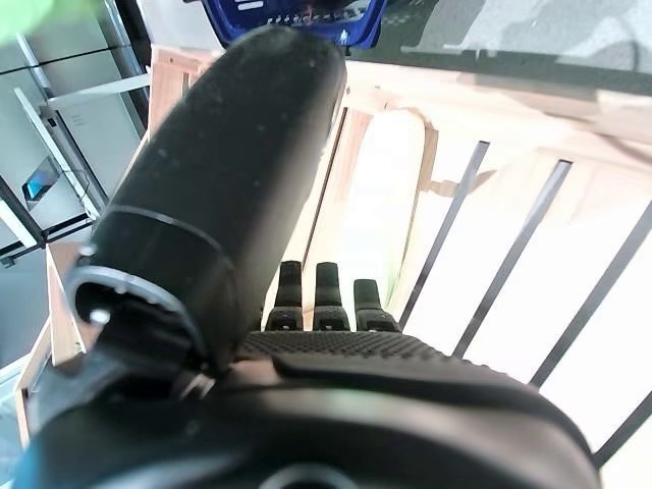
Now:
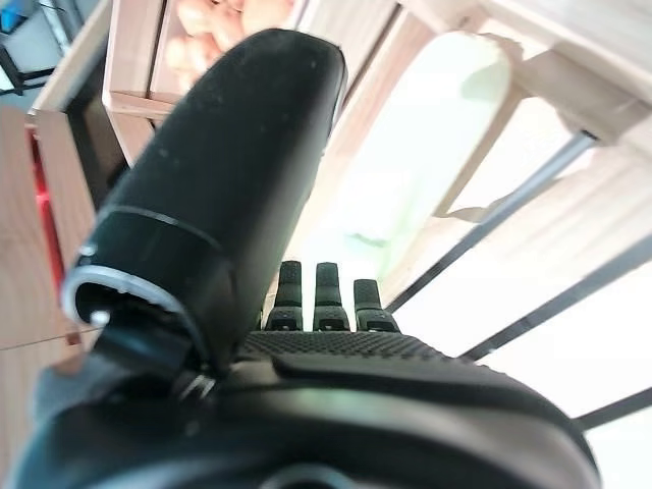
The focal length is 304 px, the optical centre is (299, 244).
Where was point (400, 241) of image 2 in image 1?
[395, 235]
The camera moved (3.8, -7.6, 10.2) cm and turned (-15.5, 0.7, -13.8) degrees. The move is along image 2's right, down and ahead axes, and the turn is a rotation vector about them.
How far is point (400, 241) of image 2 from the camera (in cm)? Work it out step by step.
Same point in image 1: (395, 235)
Lens distortion: small
Without the rotation = (395, 235) rotated by (15.5, -0.7, 13.8) degrees = (404, 175)
Disparity in y = 175 − 241 = -66 px
Pixels from centre = 175 − 244 = -69 px
Depth = (focal length × move down − pixels from centre × move ahead) ÷ disparity = (304 × (-7.6) − (-69) × 10.2) ÷ (-66) = (-2310.4 − (-703.8)) ÷ (-66) = -1606.6 ÷ (-66) = 24.3 cm
